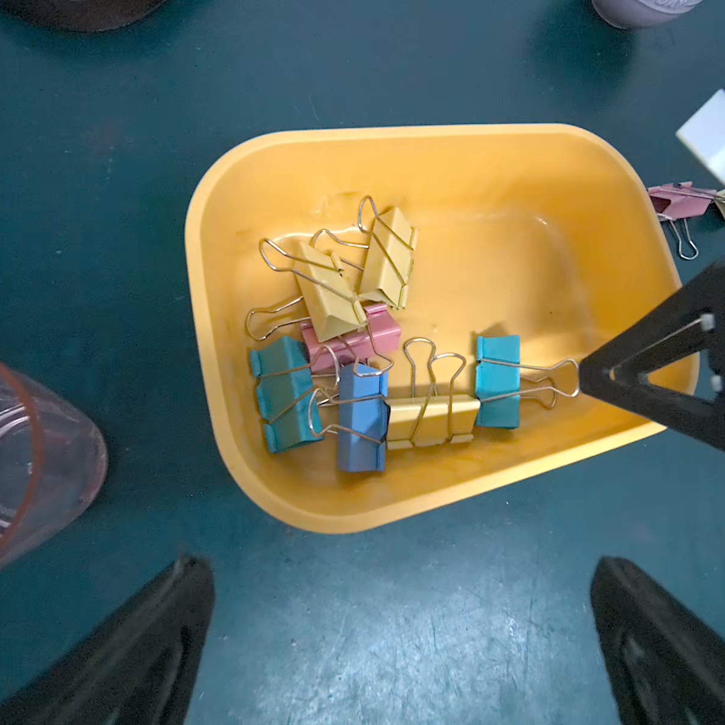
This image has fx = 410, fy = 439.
Question: The pink binder clip at (362, 343) sideways from the fingers: how far (cm)?
Answer: 2.1 centimetres to the left

Question: Should you shift left or right to be lined up with the blue clip at (282, 371)?
Answer: left

Question: How far should the end effector advance along its axis to be level with the pink binder clip at (362, 343) (cm)?
Answer: 13.2 centimetres

